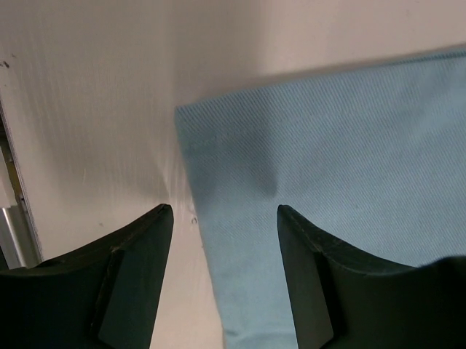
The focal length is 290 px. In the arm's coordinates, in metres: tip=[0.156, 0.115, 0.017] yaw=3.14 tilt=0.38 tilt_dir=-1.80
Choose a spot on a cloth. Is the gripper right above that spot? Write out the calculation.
Cloth: pixel (360, 148)
Going straight down, the gripper lands at: (222, 198)
Gap right in the picture: about 0.073 m
Gap up in the picture: about 0.027 m
Picture right, in the arm's axes = (cos(yaw), sin(yaw)) = (cos(3.14), sin(3.14)) = (-1.000, 0.002)
Picture up, in the arm's axes = (-sin(yaw), cos(yaw)) = (-0.002, -1.000)
Move = gap right * picture right + gap up * picture up = 0.073 * (-1.000, 0.002) + 0.027 * (-0.002, -1.000) = (-0.073, -0.027) m
New position = tip + move = (0.156, 0.115) + (-0.073, -0.027) = (0.083, 0.088) m
Distance to move = sqrt((-0.073)^2 + (-0.027)^2) = 0.078 m
Lined up (within 0.02 m)? 0.078 >= 0.02, so no
